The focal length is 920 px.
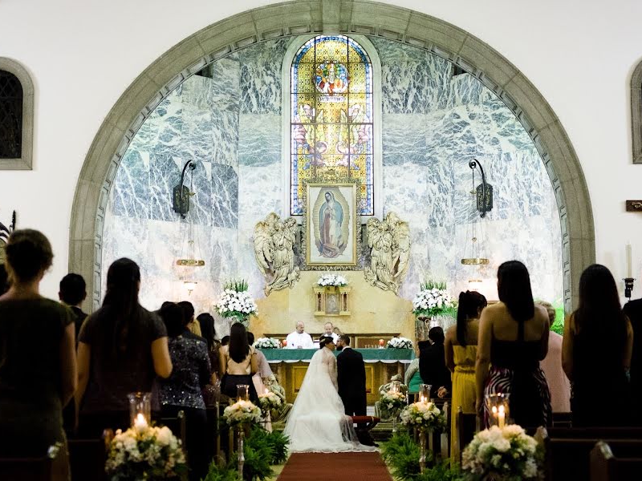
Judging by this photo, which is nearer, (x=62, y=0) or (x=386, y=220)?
(x=62, y=0)

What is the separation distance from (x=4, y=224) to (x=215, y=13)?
3.69m

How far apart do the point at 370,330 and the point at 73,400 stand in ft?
48.4

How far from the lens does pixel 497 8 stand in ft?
37.6

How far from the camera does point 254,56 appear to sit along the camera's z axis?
2071cm

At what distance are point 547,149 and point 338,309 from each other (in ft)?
29.5

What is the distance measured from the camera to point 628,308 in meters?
5.45

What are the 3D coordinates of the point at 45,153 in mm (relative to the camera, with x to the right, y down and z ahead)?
(-3395, -1072, 11293)

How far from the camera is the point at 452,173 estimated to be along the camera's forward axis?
19.8 m

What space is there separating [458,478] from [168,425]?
246 cm

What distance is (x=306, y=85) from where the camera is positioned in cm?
2133

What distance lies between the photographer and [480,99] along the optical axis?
746 inches

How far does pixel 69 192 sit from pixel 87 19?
220 centimetres

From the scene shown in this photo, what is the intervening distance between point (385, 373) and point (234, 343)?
791 centimetres

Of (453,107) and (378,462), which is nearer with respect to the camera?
(378,462)

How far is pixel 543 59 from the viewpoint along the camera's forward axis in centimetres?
1140

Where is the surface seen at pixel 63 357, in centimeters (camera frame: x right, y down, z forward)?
(-109, 50, 389)

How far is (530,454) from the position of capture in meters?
4.18

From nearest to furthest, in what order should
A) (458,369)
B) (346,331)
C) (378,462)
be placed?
(458,369), (378,462), (346,331)

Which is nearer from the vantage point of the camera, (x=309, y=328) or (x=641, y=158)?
(x=641, y=158)

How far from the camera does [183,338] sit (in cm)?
600

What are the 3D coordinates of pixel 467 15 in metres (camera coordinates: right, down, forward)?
(1.84, -2.82, 11.47)

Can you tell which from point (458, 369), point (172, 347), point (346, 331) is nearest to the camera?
point (172, 347)
